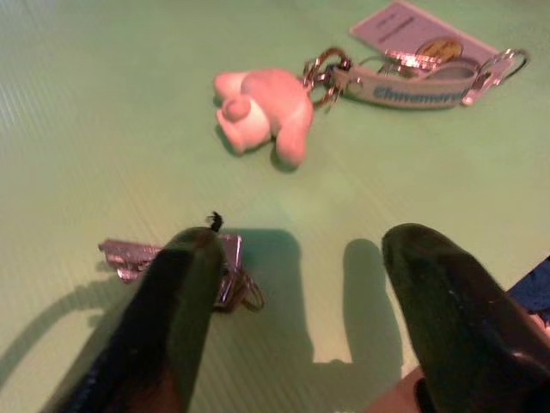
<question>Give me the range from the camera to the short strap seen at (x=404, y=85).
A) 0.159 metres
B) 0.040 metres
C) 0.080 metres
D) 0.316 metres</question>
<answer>A</answer>
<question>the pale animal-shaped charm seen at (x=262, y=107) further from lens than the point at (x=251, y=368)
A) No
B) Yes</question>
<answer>B</answer>
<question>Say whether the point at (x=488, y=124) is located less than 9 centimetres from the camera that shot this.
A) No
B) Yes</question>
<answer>A</answer>
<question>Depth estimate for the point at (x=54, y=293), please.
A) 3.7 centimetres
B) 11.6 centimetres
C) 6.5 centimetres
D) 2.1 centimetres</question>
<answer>B</answer>
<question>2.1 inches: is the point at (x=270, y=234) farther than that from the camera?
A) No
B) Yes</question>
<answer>B</answer>
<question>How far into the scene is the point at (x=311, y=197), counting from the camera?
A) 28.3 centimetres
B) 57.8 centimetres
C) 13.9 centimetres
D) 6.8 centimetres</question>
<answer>C</answer>
